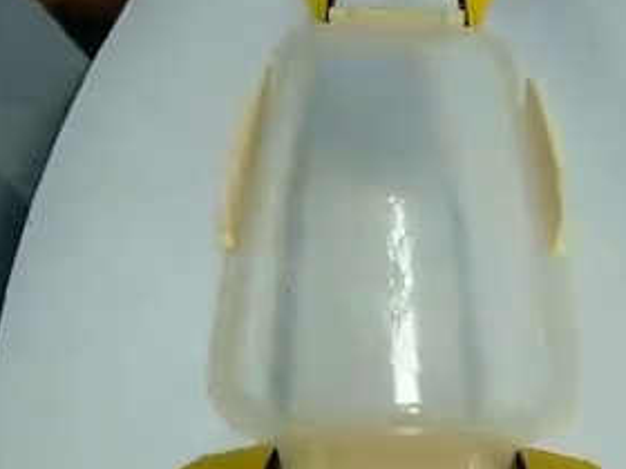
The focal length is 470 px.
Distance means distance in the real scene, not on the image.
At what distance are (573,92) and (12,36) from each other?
1.608 feet

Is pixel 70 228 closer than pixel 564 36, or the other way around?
pixel 70 228

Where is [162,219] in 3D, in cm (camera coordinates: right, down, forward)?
(-10.1, -0.9, 30.4)

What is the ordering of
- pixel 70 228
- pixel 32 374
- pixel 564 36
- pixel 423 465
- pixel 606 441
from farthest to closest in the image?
pixel 564 36
pixel 70 228
pixel 32 374
pixel 606 441
pixel 423 465

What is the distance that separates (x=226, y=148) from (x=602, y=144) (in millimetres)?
293

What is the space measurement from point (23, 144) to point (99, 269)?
0.498 feet

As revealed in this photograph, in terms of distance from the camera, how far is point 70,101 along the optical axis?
0.383 m

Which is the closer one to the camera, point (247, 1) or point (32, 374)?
point (32, 374)

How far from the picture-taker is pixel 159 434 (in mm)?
235

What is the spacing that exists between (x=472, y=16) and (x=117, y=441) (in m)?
0.285

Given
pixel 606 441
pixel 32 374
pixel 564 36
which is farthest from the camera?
pixel 564 36

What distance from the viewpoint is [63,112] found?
0.377m

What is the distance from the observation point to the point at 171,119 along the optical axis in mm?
349

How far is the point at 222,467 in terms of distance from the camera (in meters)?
0.096

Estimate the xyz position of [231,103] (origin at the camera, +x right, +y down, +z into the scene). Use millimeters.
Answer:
(-65, -100, 354)

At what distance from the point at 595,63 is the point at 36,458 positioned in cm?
55.1

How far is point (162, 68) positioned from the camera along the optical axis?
1.252 ft

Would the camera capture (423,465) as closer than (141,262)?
Yes

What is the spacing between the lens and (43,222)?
30.8cm

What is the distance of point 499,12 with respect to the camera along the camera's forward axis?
412mm

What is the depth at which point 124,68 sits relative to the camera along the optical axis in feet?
1.270

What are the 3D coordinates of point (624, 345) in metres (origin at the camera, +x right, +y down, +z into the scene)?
(0.191, 0.072, 0.242)

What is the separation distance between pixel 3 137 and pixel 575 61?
512 mm
